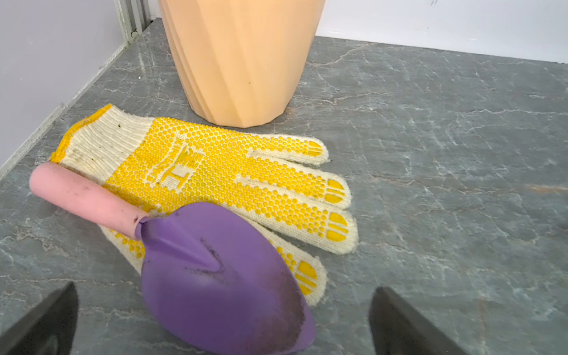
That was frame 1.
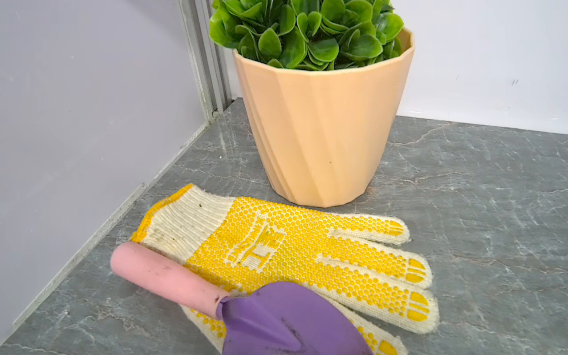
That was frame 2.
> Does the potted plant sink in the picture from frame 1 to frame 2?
Yes
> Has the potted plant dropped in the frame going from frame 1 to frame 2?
Yes
